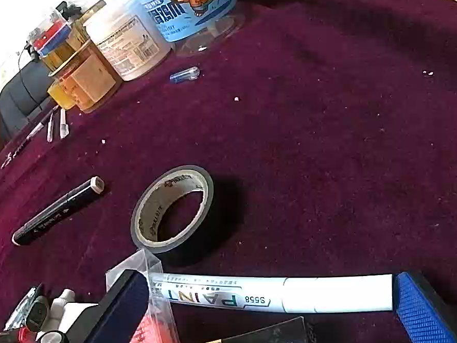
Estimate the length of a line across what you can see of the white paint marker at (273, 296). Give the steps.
Real size ~ 1.4 cm
Edges: (273, 312), (274, 277)
Size in pixels = sqrt((274 - 273)**2 + (312 - 277)**2) = 35 px
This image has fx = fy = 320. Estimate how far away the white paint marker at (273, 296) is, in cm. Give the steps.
Depth = focal length * real size / size in pixels = 320 * 1.4 / 35 = 12.8 cm
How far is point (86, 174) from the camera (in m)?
0.275
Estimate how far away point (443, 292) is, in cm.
10.3
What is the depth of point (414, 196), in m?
0.132
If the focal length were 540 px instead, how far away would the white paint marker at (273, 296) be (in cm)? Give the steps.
Depth = focal length * real size / size in pixels = 540 * 1.4 / 35 = 21.6 cm
